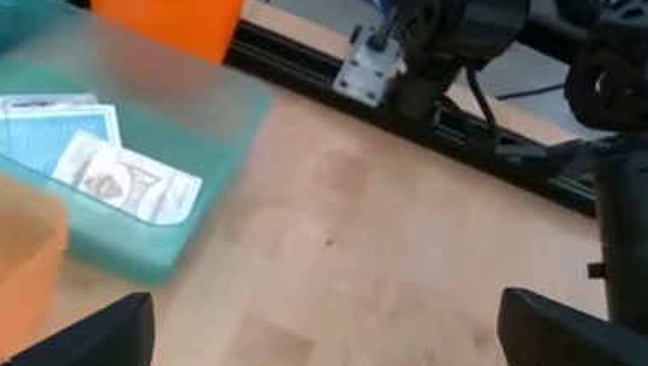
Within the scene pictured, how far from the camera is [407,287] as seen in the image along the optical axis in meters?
0.407

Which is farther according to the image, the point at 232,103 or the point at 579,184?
the point at 579,184

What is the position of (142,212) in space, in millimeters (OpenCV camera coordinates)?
(-116, 19, 332)

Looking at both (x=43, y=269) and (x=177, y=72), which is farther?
(x=177, y=72)

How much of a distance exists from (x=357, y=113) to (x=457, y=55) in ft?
0.356

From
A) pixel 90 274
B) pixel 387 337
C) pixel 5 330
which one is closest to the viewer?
pixel 5 330

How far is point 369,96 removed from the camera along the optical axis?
0.564 m

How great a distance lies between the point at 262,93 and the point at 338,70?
0.629 ft

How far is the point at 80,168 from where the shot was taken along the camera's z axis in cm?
33.3

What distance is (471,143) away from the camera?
559 mm

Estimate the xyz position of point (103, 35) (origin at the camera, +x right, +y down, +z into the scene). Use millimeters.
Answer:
(-182, -121, 433)

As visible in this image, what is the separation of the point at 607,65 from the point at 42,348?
0.337 metres

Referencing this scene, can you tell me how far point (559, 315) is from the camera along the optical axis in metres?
0.093

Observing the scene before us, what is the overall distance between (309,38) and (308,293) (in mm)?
379

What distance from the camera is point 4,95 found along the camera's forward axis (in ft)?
1.362

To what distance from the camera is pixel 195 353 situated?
308mm

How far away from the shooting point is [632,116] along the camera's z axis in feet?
1.023

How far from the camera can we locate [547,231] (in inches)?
20.51

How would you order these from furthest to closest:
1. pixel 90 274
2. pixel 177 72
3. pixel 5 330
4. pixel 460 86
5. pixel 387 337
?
pixel 460 86 → pixel 177 72 → pixel 387 337 → pixel 90 274 → pixel 5 330

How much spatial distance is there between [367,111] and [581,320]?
0.475m

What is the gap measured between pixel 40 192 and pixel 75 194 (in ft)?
0.059

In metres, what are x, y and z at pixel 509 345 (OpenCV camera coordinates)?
(0.035, 0.031, 0.105)

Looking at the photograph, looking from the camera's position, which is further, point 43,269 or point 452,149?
point 452,149
